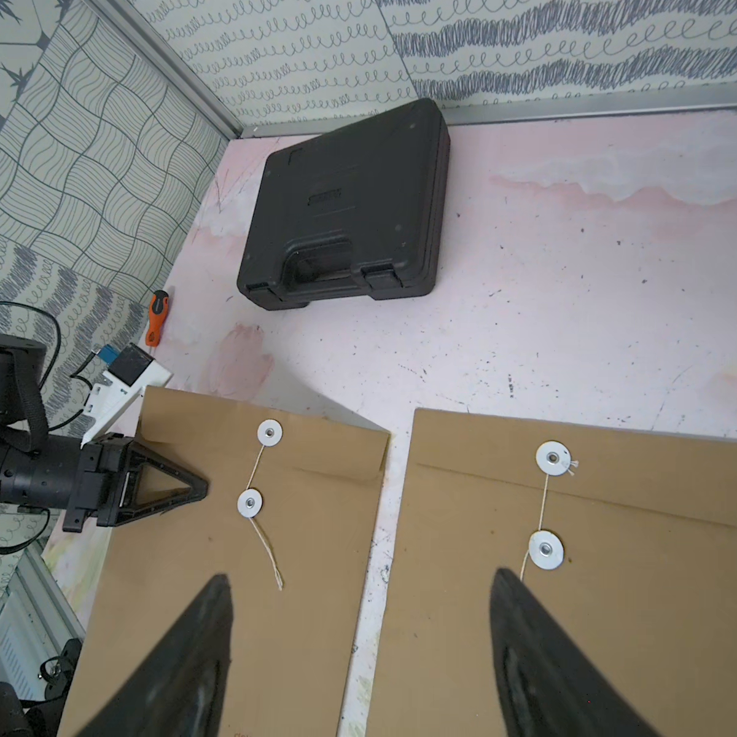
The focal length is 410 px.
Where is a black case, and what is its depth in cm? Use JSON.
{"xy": [346, 223], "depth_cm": 42.2}
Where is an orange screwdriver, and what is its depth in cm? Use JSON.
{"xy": [158, 311], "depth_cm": 64.6}
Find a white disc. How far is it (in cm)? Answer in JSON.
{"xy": [547, 554], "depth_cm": 30.0}
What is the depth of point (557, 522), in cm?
30.3
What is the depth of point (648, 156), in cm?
35.4
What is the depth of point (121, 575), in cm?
37.1
